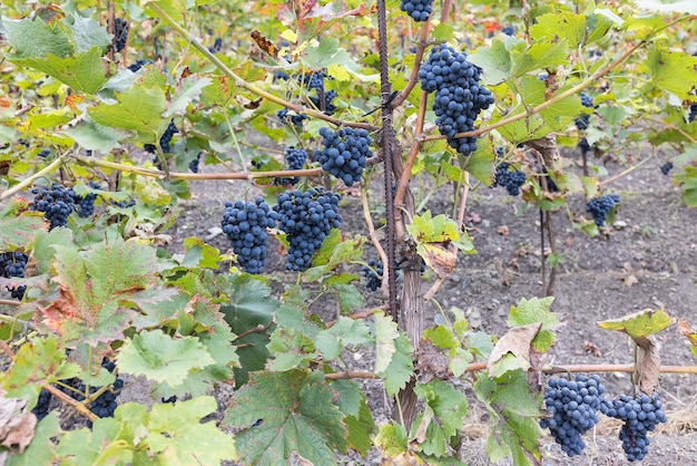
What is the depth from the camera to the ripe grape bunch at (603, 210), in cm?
393.6
